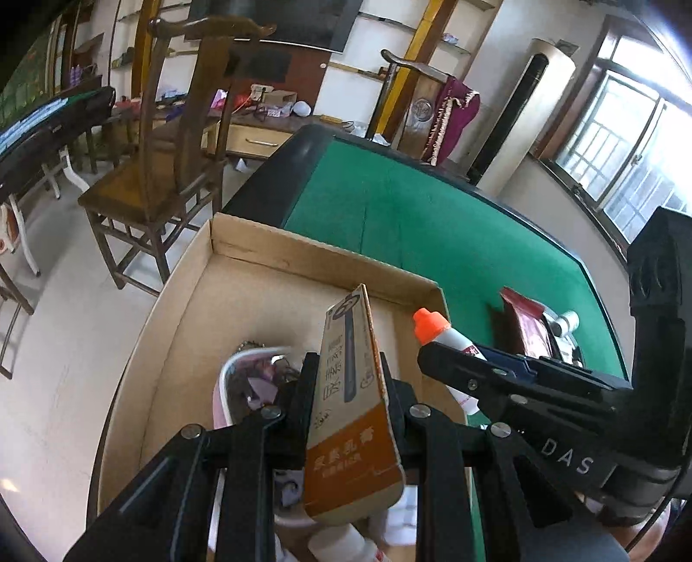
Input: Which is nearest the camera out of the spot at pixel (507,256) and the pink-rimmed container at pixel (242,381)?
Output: The pink-rimmed container at pixel (242,381).
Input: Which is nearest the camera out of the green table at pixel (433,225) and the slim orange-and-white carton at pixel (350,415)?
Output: The slim orange-and-white carton.
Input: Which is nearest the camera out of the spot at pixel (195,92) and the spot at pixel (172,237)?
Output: The spot at pixel (195,92).
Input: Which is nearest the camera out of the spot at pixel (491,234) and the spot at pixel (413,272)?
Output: The spot at pixel (413,272).
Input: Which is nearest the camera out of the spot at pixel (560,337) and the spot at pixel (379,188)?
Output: The spot at pixel (560,337).
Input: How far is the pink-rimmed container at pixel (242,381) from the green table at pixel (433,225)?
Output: Roughly 342 millimetres.
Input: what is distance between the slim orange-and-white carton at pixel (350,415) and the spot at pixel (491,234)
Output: Roughly 470 millimetres.
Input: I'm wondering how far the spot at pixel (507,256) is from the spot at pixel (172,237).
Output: Roughly 877 millimetres.
